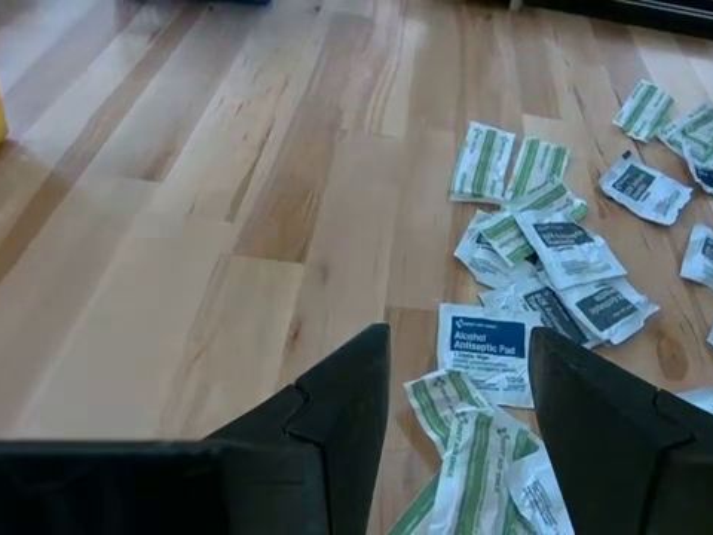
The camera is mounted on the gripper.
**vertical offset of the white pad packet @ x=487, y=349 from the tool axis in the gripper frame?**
down 0.062m

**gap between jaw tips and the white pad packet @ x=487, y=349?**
0.130m

